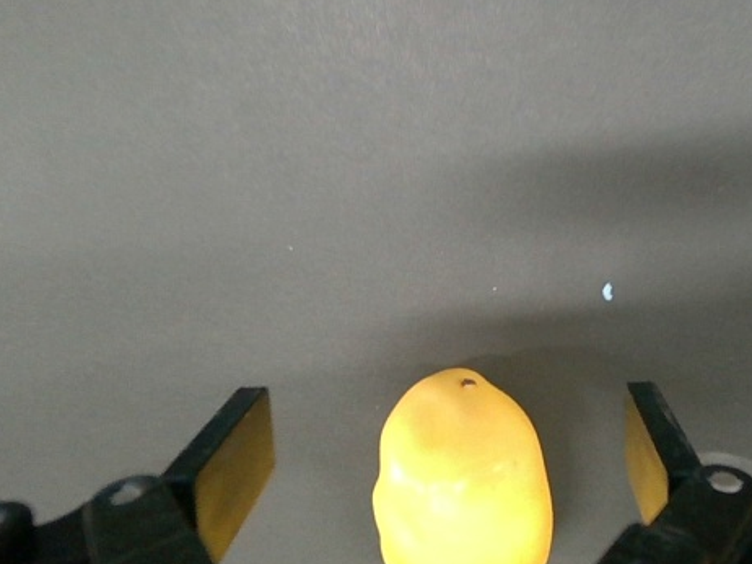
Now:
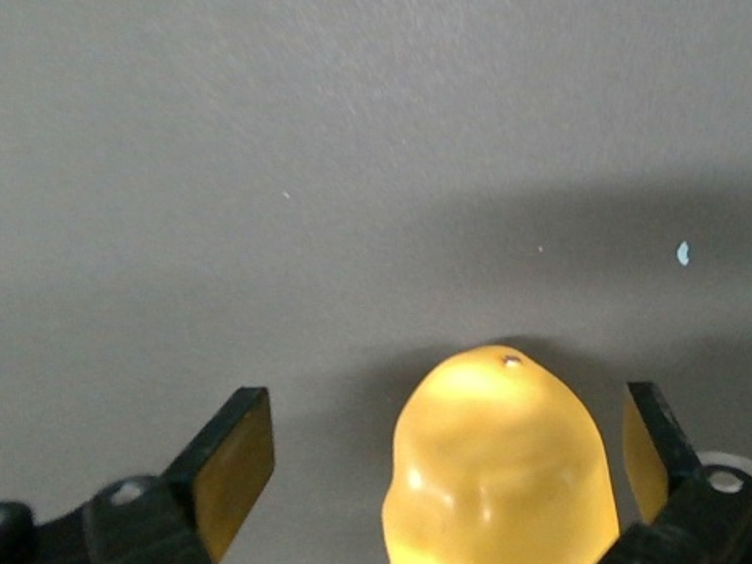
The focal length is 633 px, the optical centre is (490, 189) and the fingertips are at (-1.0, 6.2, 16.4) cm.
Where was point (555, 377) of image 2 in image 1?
[506, 394]
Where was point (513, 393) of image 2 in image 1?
[470, 411]
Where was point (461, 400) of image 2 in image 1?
[429, 417]
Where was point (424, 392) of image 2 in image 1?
[400, 409]
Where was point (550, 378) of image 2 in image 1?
[501, 396]
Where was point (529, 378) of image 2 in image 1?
[483, 398]
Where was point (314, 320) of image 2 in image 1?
[313, 304]
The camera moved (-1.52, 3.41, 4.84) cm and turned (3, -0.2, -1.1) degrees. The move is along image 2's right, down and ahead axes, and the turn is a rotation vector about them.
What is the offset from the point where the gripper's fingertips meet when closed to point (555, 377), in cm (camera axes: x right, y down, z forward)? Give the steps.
Same point in image 1: (506, 394)
Lens distortion: small
With the camera's turn undone = (506, 394) rotated by (-3, 0.2, 1.1) degrees = (504, 432)
Parallax in y = 432 - 377 = 55 px
Pixels from centre = 432 - 189 = 243 px
Depth = (focal length * move down - pixels from centre * move ahead) / parallax = (633 * 3.41 - 243 * 4.84) / 55 = (2158.53 - 1176.12) / 55 = 982.41 / 55 = 17.9 cm
Right of the camera = (x - centre x) * depth / focal length = (555 - 490) * 17.9 / 633 = 1.8 cm
Down from the camera = (y - centre y) * depth / focal length = (377 - 189) * 17.9 / 633 = 5.3 cm
Offset = (right, down, depth) - fingertips = (1.8, 5.3, 17.9) - (-1.0, 6.2, 16.4) = (2.8, -0.9, 1.5) cm
Between the fingers? maybe
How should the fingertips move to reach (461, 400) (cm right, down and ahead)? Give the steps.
Same point in image 1: (429, 417)
Lens distortion: small
With the camera's turn undone = (429, 417) rotated by (-3, 0.2, 1.1) degrees = (425, 454)
Parallax in y = 454 - 400 = 54 px
Pixels from centre = 454 - 189 = 265 px
Depth = (focal length * move down - pixels from centre * move ahead) / parallax = (633 * 3.41 - 265 * 4.84) / 54 = (2158.53 - 1282.6) / 54 = 875.93 / 54 = 16.2 cm
Right of the camera = (x - centre x) * depth / focal length = (461 - 490) * 16.2 / 633 = -0.7 cm
Down from the camera = (y - centre y) * depth / focal length = (400 - 189) * 16.2 / 633 = 5.4 cm
Offset = (right, down, depth) - fingertips = (-0.7, 5.4, 16.2) - (-1.0, 6.2, 16.4) = (0.3, -0.8, -0.2) cm
Between the fingers? yes
